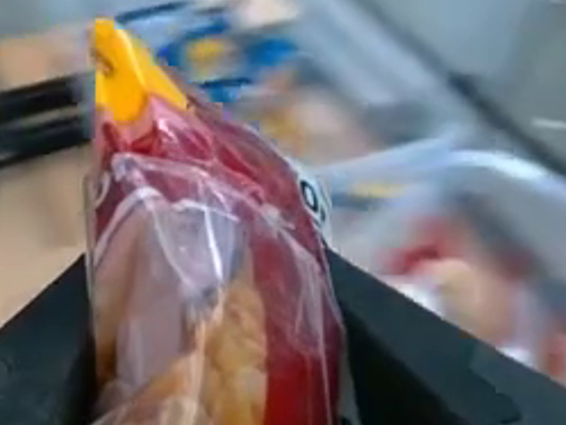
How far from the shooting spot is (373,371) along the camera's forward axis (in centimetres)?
8.4

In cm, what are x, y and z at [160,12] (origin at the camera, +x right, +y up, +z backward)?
(-9.1, 14.9, -53.7)

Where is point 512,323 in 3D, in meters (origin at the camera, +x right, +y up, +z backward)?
(0.107, -0.052, -0.384)

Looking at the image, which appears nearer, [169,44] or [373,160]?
[373,160]

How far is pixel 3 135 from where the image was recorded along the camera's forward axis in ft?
1.885

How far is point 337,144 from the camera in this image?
0.510 meters

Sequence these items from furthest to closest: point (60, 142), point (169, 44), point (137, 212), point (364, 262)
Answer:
1. point (60, 142)
2. point (169, 44)
3. point (364, 262)
4. point (137, 212)

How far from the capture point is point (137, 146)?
9.0cm

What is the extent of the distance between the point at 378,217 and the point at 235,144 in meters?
0.283

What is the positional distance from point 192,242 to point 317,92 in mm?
459

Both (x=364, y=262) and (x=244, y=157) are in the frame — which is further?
(x=364, y=262)

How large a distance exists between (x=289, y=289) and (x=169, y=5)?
0.496 meters

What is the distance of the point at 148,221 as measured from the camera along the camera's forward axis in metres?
0.081

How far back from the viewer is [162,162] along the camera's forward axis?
0.289ft

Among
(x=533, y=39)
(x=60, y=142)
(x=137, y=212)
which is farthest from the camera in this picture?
(x=533, y=39)

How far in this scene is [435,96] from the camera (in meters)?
0.451

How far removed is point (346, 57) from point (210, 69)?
0.095 meters

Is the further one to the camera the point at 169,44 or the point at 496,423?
the point at 169,44

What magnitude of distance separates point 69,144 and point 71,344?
0.559 meters

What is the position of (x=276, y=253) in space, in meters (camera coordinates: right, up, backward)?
(-0.001, -0.005, -0.086)

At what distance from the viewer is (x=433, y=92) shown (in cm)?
45.3

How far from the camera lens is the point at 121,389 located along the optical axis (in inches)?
2.93

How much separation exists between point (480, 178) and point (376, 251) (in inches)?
3.01
